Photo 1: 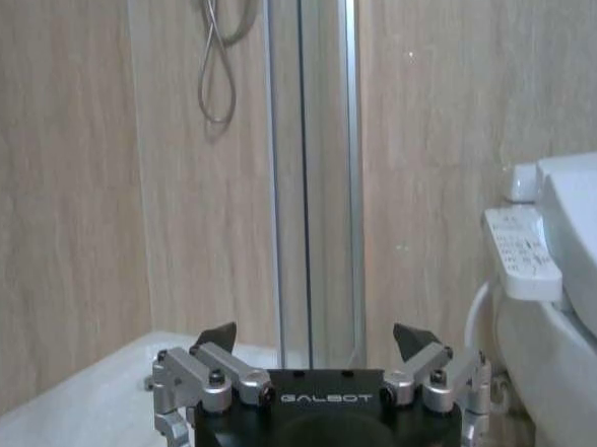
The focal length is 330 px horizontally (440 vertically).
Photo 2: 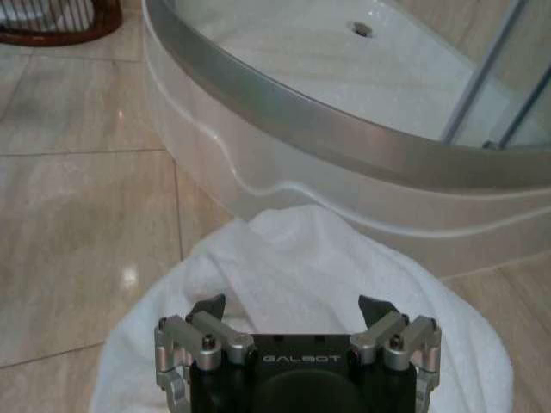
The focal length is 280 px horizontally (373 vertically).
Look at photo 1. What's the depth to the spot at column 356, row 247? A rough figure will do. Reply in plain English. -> The spot at column 356, row 247 sits about 943 millimetres away.
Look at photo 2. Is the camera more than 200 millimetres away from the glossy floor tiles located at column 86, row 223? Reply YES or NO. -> YES
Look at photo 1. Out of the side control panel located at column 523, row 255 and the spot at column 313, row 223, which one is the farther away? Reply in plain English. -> I'd go with the spot at column 313, row 223.
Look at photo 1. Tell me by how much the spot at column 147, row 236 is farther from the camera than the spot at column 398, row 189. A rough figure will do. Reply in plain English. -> Depth difference is 314 millimetres.
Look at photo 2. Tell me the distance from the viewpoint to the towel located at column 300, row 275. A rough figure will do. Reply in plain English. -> 258 millimetres from the camera.
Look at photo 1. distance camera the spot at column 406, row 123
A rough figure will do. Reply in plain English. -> I'd estimate 879 millimetres.
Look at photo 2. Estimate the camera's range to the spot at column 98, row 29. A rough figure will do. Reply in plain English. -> Somewhere near 724 millimetres.
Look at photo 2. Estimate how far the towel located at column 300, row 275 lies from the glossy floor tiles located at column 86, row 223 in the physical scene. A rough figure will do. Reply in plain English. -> I get 325 millimetres.
